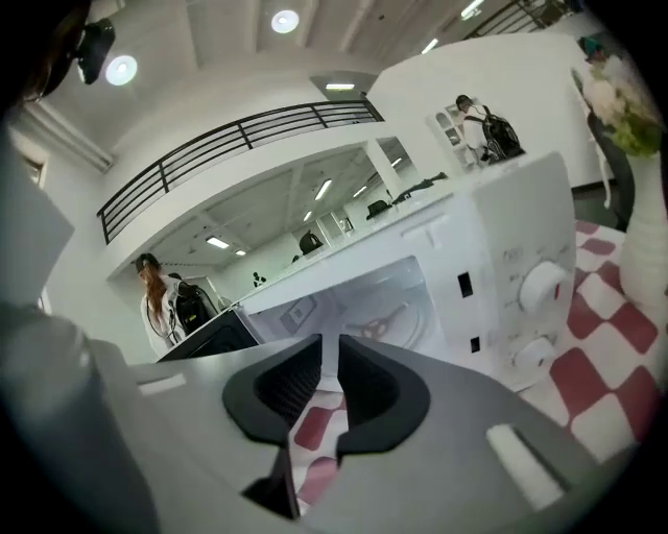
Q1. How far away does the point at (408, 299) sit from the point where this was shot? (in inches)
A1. 13.9 in

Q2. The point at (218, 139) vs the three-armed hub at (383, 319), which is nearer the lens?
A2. the three-armed hub at (383, 319)

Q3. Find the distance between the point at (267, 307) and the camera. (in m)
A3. 0.212 m

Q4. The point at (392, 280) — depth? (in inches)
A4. 16.9 in

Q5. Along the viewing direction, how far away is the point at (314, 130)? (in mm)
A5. 2274 mm

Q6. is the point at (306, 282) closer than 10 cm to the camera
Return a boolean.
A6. false

